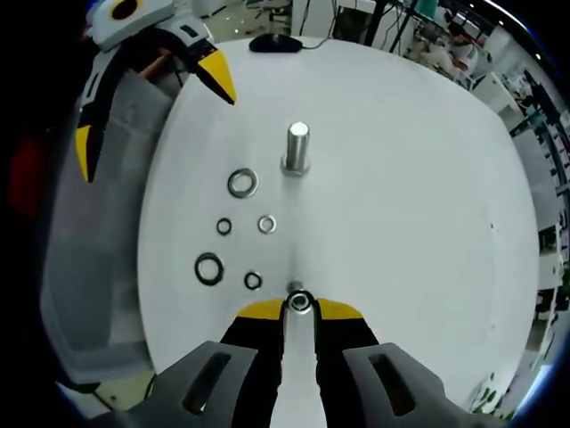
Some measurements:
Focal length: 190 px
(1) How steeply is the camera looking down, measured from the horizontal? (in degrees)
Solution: 75
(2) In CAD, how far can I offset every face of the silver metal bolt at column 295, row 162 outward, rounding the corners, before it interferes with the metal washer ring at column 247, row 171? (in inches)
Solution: 1.1
